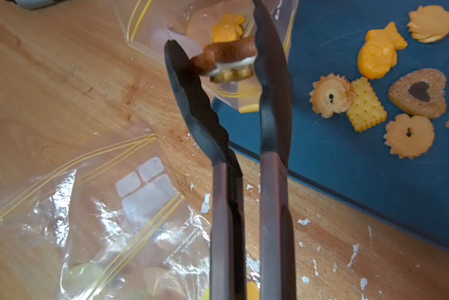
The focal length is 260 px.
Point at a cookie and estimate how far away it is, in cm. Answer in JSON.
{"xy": [416, 94], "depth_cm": 25.0}
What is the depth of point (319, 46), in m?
0.289
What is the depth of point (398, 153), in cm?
24.7
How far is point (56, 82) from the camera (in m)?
0.341
